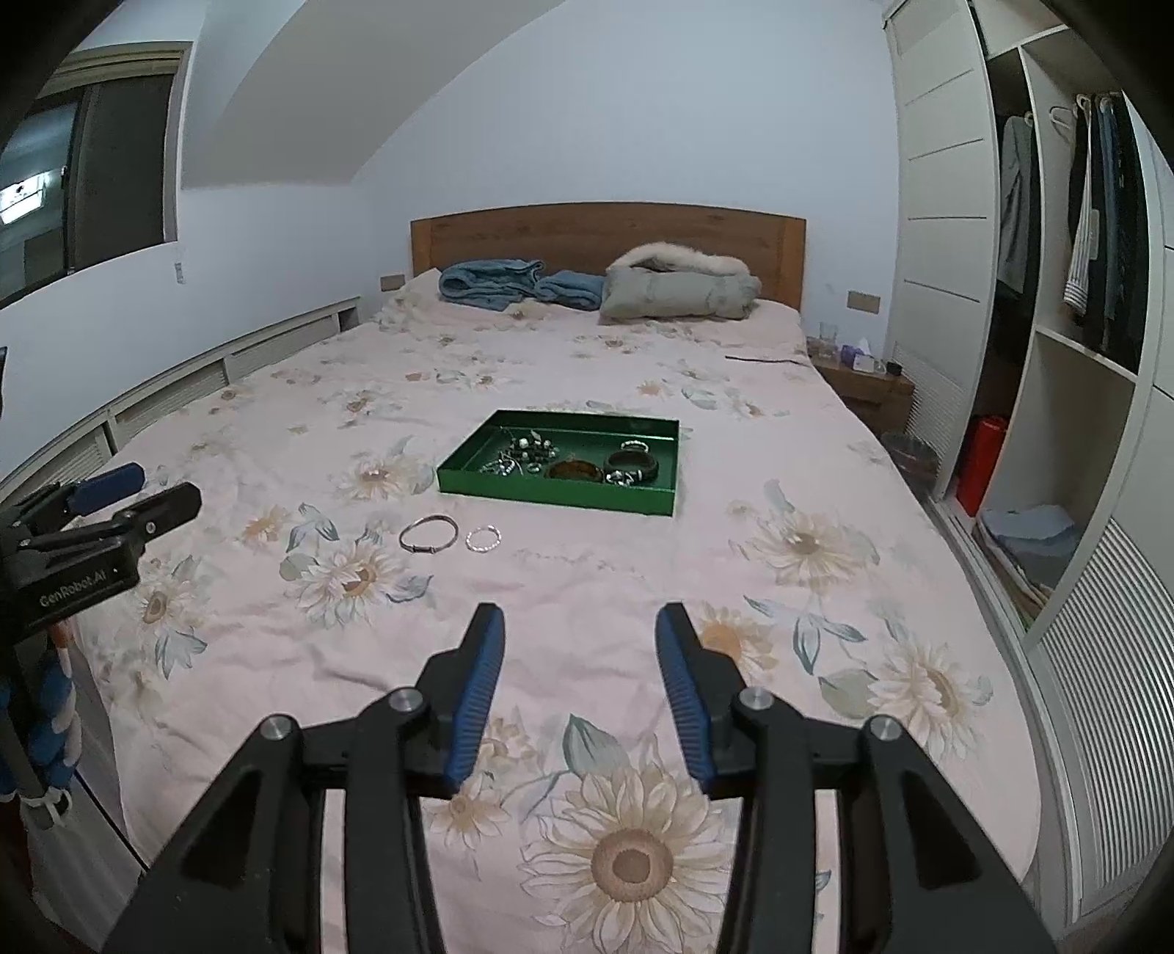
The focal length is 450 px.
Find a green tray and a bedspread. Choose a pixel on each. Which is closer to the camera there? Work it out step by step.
Green tray: pixel (580, 435), depth ≈ 71.0 cm
Bedspread: pixel (805, 564), depth ≈ 42.7 cm
Compare the depths: 42.7 < 71.0
Closer to the camera: bedspread
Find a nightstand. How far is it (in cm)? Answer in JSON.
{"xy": [878, 398], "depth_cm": 146.4}
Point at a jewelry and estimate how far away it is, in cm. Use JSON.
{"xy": [434, 518], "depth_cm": 51.7}
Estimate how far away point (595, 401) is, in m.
0.838
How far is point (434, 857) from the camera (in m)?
0.201
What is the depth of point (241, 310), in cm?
147.0
